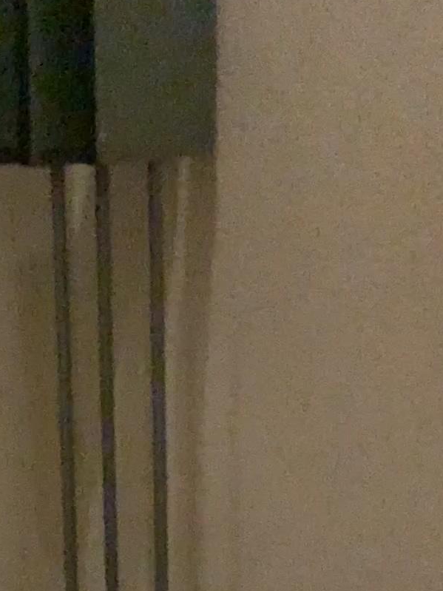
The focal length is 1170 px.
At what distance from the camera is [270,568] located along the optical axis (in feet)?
7.08

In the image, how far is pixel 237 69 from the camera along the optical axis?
2046mm

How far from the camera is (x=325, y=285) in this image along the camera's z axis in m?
2.03

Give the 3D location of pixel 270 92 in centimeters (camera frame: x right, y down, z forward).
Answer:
(8, -34, 203)

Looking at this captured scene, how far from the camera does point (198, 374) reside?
2169mm

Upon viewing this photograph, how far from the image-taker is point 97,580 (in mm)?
2280

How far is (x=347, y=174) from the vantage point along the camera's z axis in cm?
198

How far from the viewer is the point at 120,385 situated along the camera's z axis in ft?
7.26

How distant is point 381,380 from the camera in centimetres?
200

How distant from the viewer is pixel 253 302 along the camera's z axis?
82.6 inches
